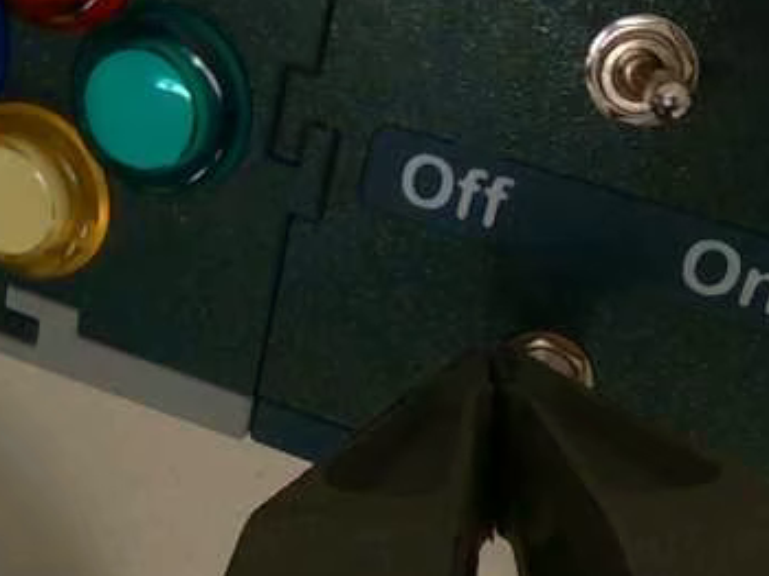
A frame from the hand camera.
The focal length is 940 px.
With the gripper opened to 40 mm, will the top switch at (638, 73) fit between the fingers? Reply YES or NO.
YES
What's the distance to the top switch at (638, 73) from the camera position?
Roughly 142 mm
